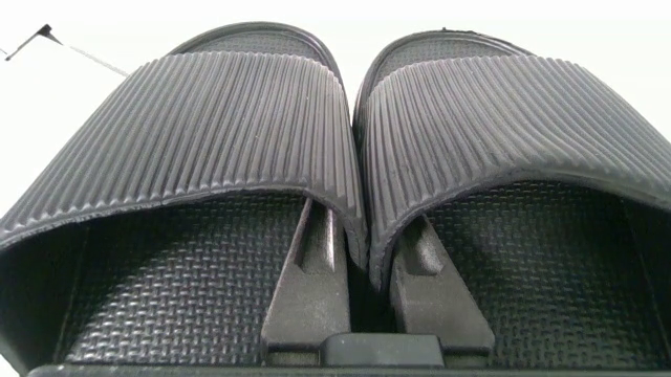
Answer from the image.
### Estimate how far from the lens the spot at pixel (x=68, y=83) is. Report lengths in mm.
1572 mm

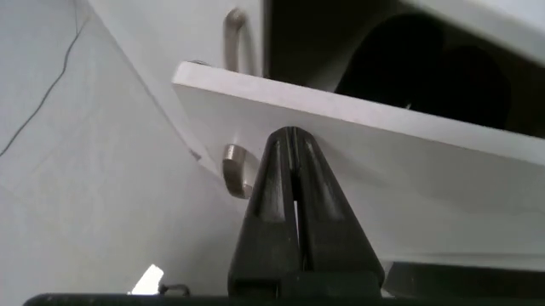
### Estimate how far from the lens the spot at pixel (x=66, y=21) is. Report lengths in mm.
1212 mm

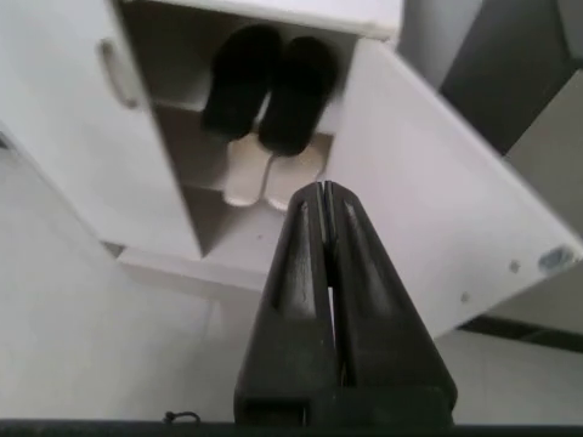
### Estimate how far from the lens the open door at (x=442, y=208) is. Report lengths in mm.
406 mm

